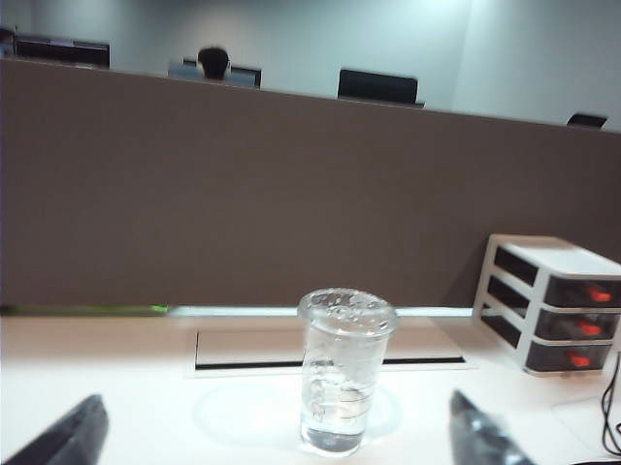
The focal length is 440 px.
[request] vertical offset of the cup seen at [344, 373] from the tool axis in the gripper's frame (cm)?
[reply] Down by 22.7 centimeters.
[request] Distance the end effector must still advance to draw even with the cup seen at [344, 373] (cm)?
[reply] 22.5 centimeters.
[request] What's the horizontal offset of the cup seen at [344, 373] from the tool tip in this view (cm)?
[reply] Right by 3.1 centimeters.
